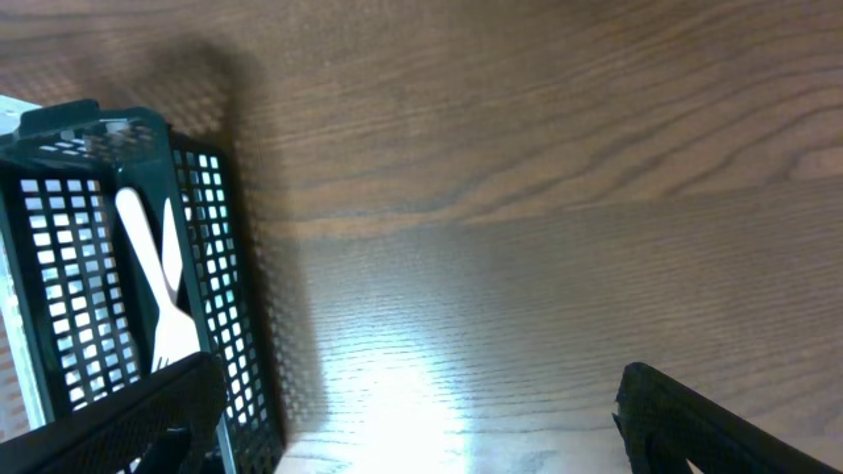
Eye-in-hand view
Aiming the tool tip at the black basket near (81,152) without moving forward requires 0.236m to the left and 0.002m up.
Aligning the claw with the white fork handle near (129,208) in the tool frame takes 0.233m to the left and 0.051m down.
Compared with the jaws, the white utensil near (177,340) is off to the left.
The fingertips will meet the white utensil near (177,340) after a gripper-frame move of 0.192m to the left, 0.144m down and 0.198m forward.
